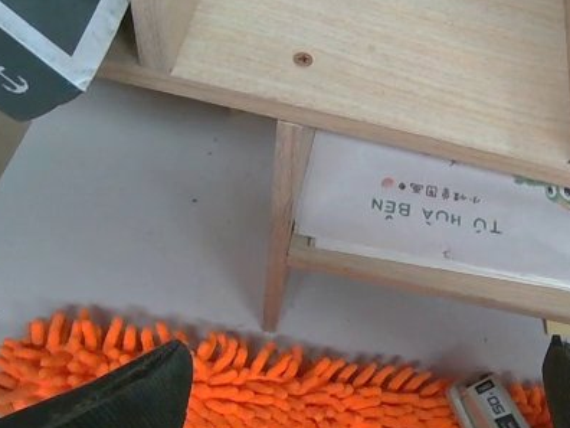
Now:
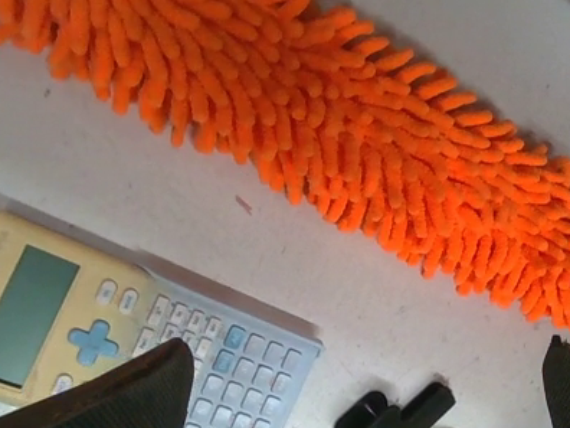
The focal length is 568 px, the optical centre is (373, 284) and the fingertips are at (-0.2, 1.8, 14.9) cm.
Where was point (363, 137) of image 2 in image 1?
out of view
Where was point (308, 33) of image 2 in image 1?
[303, 384]
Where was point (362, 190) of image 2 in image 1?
out of view
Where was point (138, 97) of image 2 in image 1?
out of view
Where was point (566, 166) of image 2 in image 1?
[517, 389]
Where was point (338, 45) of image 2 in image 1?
[325, 382]
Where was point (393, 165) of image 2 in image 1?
out of view
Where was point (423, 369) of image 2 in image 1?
out of view
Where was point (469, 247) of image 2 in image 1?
out of view
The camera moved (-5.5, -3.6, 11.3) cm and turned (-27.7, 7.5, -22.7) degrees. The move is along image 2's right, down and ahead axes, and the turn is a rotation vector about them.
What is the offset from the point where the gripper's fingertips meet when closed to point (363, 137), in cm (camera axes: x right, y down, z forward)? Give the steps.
Match in image 1: out of view, so can't triangulate
Depth ≈ 27.8 cm
Right of the camera = (x - centre x) × depth / focal length = (363 - 373) × 27.8 / 568 = -0.5 cm
Down from the camera = (y - centre y) × depth / focal length = (137 - 284) × 27.8 / 568 = -7.2 cm
Offset = (right, down, depth) - fingertips = (-0.5, -7.2, 27.8) - (-0.2, 1.8, 14.9) = (-0.3, -9.0, 12.9) cm
Between the fingers? no
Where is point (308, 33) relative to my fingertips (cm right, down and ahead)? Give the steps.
Match in image 1: (303, 384)
Lens distortion: small
With the camera's turn undone = (303, 384) rotated by (27.7, -7.5, 22.7) degrees = (243, 54)
Shift in x = 243 - 308 = -65 px
Pixels from centre = 243 - 373 = -130 px
Depth = (focal length × move right - pixels from centre × move ahead) / shift = (568 × (-5.5) - (-130) × 11.3) / (-65) = (-3124 - (-1469)) / (-65) = -1655 / (-65) = 25.5 cm
Right of the camera = (x - centre x) × depth / focal length = (308 - 373) × 25.5 / 568 = -2.9 cm
Down from the camera = (y - centre y) × depth / focal length = (33 - 284) × 25.5 / 568 = -11.3 cm
Offset = (right, down, depth) - fingertips = (-2.9, -11.3, 25.5) - (-0.2, 1.8, 14.9) = (-2.7, -13.1, 10.6) cm
Between the fingers? no
